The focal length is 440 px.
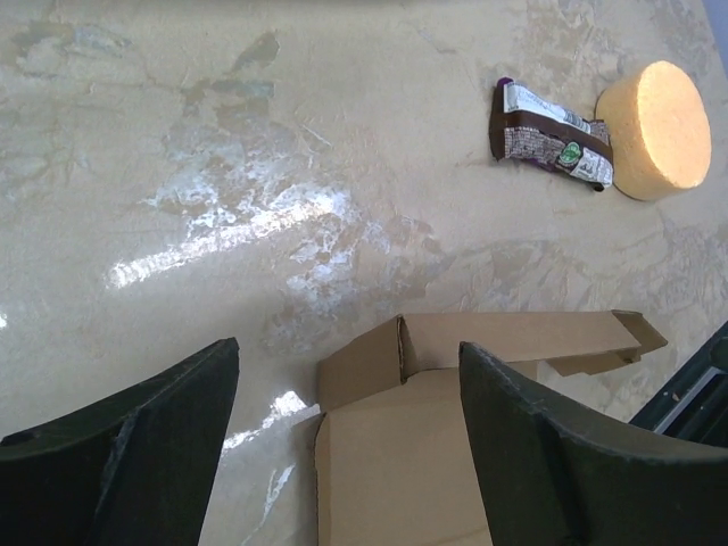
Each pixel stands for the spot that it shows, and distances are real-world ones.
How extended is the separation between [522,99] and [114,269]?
269 mm

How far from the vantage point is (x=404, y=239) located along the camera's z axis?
0.877ft

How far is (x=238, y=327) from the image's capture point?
0.216 meters

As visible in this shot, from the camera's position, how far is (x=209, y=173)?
21.7 centimetres

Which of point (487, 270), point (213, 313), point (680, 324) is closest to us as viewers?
point (213, 313)

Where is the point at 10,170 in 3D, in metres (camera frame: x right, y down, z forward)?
(-0.148, -0.044, 0.179)

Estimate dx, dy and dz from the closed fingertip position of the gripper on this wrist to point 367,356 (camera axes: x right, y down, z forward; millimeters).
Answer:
(7, 9, 38)

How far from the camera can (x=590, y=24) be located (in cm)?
38.6

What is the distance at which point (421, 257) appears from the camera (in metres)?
0.272

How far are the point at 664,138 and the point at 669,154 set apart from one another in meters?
0.013

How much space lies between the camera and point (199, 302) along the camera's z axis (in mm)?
209

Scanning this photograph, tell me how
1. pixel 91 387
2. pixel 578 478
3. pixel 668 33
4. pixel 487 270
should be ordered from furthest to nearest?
1. pixel 668 33
2. pixel 487 270
3. pixel 91 387
4. pixel 578 478

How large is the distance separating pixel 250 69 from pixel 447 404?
0.220 metres

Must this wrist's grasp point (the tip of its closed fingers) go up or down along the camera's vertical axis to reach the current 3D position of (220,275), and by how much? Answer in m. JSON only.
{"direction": "up", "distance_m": 0.025}

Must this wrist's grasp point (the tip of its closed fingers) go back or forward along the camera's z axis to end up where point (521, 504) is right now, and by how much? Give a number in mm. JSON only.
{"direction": "back", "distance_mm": 60}

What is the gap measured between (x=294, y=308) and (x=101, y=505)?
16.0cm

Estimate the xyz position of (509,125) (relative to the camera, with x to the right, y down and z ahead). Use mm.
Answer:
(94, -103, 301)

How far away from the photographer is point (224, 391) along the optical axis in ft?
0.438

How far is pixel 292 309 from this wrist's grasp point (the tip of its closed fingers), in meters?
0.088

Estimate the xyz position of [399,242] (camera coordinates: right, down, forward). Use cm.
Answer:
(1.7, -2.0, 26.6)

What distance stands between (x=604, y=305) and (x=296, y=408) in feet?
0.858

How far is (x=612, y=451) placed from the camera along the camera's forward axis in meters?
0.061

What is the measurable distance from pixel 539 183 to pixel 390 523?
252 mm

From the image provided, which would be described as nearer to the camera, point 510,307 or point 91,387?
point 91,387

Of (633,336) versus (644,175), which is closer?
(633,336)

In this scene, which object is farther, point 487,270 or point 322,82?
point 487,270

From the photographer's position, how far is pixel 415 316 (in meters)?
0.172
